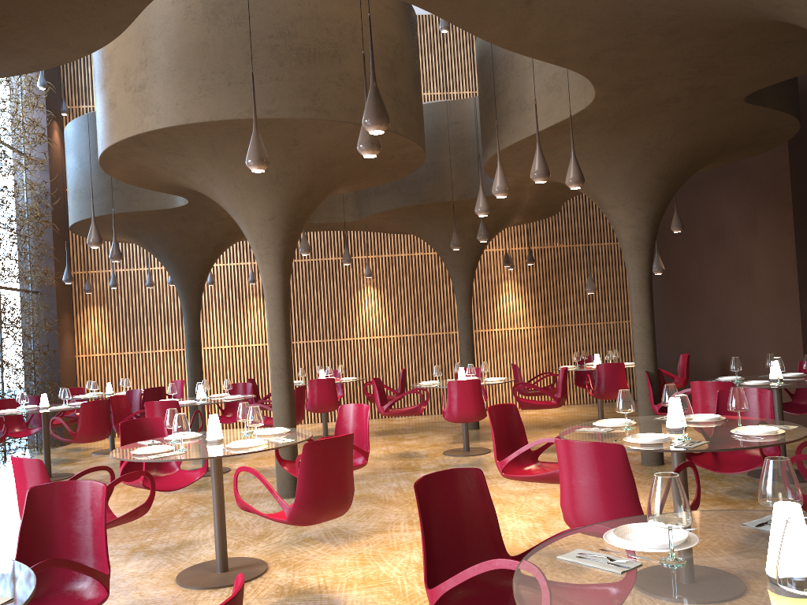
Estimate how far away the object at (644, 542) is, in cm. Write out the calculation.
Endpoints: (602, 536), (698, 539)
Real size ≈ 35.2 cm
Apparent size = √((698 - 602)² + (539 - 536)²) = 96 px
Focal length ≈ 700 px
Depth = focal length · real size / apparent size = 700 · 35.2 / 96 = 256.7 cm
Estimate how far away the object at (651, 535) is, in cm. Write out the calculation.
Endpoints: (605, 533), (683, 541)
Real size ≈ 28.9 cm
Apparent size = √((683 - 605)² + (541 - 533)²) = 78 px
Depth = focal length · real size / apparent size = 700 · 28.9 / 78 = 259.4 cm
